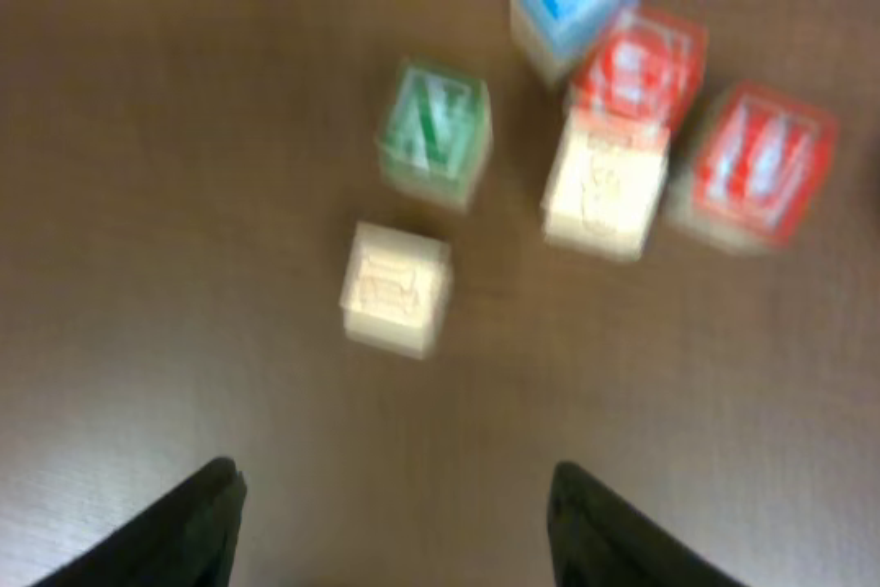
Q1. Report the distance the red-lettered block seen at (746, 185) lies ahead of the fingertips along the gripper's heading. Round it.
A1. Around 9 centimetres forward.

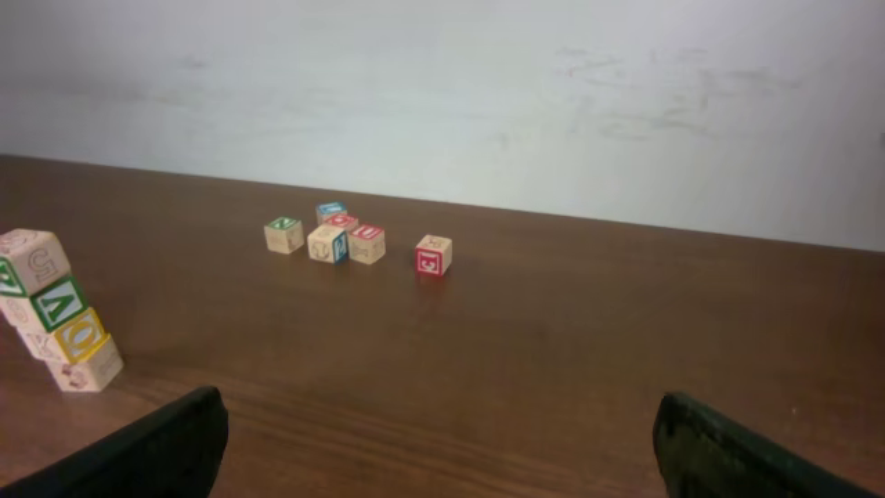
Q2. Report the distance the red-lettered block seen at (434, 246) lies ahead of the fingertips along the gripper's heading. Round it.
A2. Around 36 centimetres forward.

